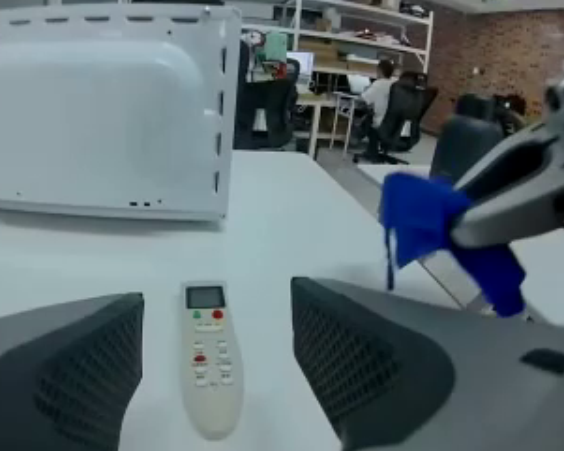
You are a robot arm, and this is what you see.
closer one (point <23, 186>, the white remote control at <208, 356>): the white remote control at <208, 356>
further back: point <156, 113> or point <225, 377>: point <156, 113>
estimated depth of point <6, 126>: 20 cm
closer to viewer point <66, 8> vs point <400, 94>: point <66, 8>
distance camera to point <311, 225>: 41 cm
